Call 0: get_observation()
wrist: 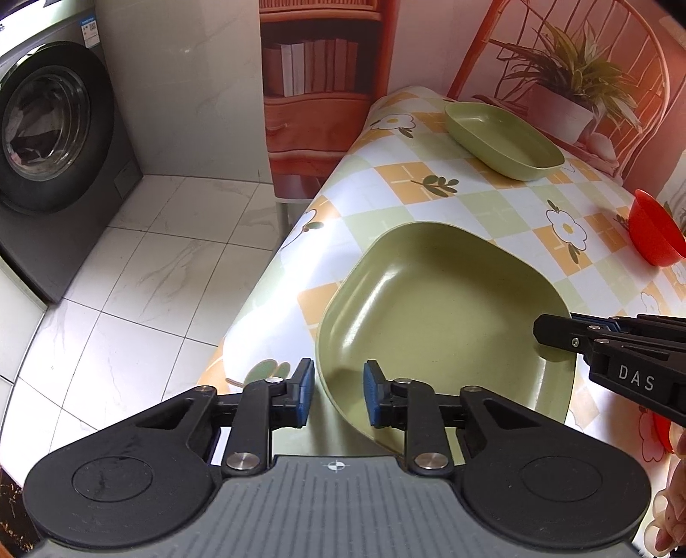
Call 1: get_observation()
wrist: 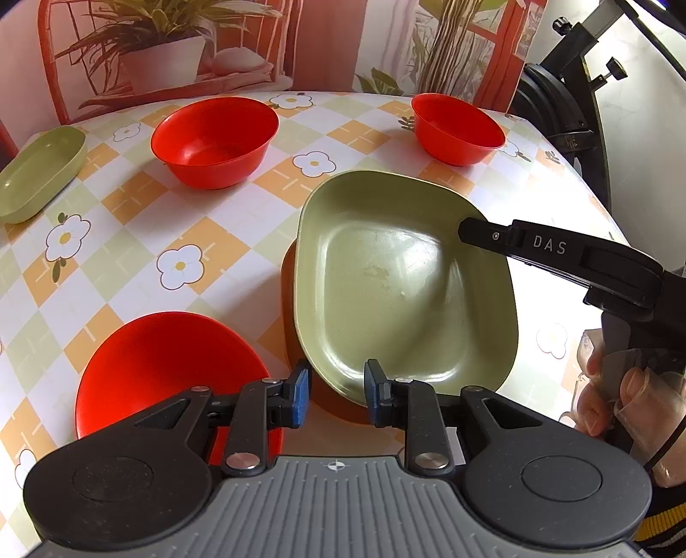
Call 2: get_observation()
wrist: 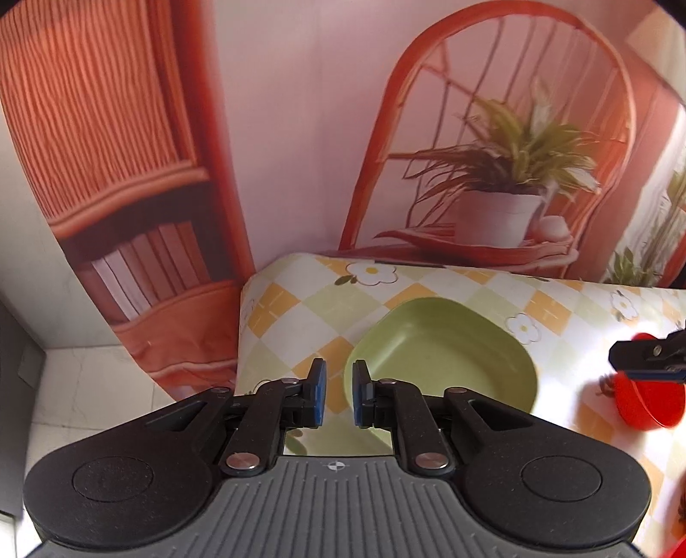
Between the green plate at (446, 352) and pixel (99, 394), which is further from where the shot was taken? Pixel (99, 394)
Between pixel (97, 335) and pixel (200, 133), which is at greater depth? Pixel (97, 335)
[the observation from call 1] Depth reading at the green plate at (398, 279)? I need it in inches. 7.7 in
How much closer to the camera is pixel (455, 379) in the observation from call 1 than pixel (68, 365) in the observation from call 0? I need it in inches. 18.5 in
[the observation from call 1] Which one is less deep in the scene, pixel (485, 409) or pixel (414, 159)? Pixel (485, 409)
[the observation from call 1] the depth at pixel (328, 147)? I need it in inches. 12.8 in
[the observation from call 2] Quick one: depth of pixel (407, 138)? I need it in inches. 11.1 in
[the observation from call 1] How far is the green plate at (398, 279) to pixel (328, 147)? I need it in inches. 8.0 in
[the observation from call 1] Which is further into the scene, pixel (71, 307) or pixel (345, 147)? Pixel (345, 147)
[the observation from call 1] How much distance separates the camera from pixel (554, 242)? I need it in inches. 4.8 in
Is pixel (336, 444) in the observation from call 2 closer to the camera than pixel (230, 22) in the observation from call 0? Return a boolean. True
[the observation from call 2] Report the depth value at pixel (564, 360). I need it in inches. 10.6 in
